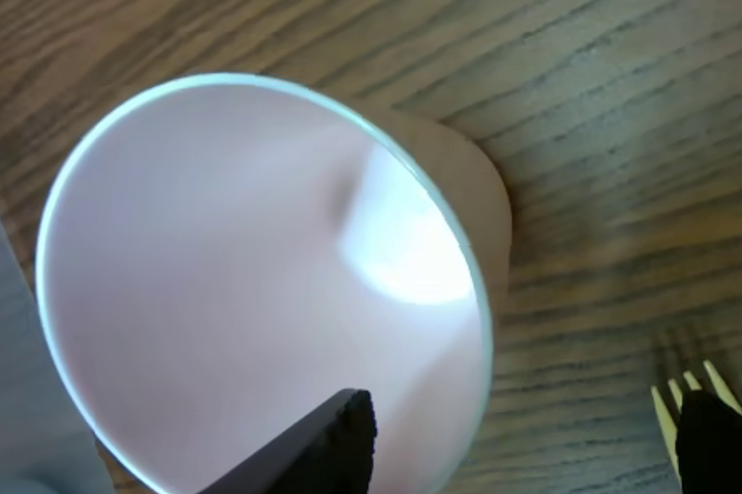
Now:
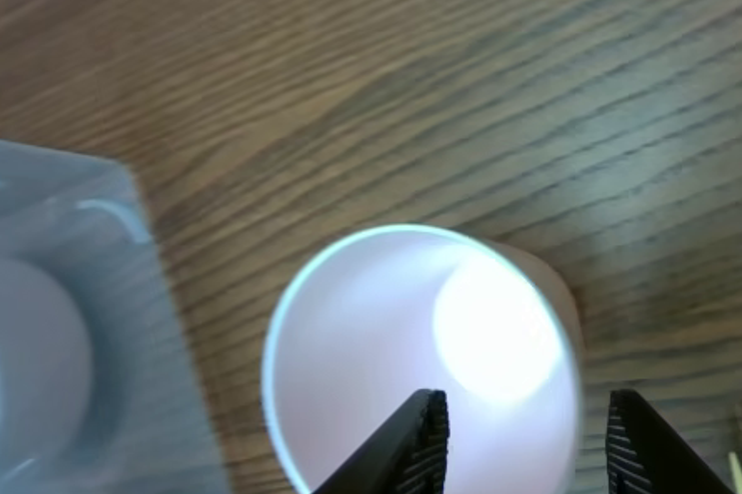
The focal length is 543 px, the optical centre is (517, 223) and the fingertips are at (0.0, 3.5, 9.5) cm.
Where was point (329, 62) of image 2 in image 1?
out of view
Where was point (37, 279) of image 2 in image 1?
out of view
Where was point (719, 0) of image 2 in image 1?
out of view
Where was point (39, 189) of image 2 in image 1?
out of view
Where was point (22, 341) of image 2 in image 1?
out of view
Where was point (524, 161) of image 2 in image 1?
[402, 54]
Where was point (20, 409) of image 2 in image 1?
out of view
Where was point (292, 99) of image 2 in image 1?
out of view
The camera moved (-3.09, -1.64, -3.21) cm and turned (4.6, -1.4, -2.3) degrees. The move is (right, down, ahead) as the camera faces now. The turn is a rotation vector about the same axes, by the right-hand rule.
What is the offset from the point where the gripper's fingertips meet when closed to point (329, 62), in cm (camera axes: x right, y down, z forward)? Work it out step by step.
Match in image 1: out of view, so can't triangulate
Estimated depth ≈ 21.8 cm
Right of the camera = (x - centre x) · depth / focal length = (329 - 517) · 21.8 / 543 = -7.5 cm
Down from the camera = (y - centre y) · depth / focal length = (62 - 223) · 21.8 / 543 = -6.5 cm
From the fingertips = (right, down, depth) - fingertips = (-7.5, -6.5, 21.8) - (0.0, 3.5, 9.5) = (-7.5, -10.0, 12.3) cm
Between the fingers? no
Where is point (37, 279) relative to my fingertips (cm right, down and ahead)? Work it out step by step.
Match in image 1: out of view, so can't triangulate
Estimated depth ≈ 22.7 cm
Right of the camera ≈ -20.3 cm
Down from the camera ≈ 2.4 cm
From the fingertips = (right, down, depth) - fingertips = (-20.3, 2.4, 22.7) - (0.0, 3.5, 9.5) = (-20.3, -1.1, 13.2) cm
Between the fingers? no
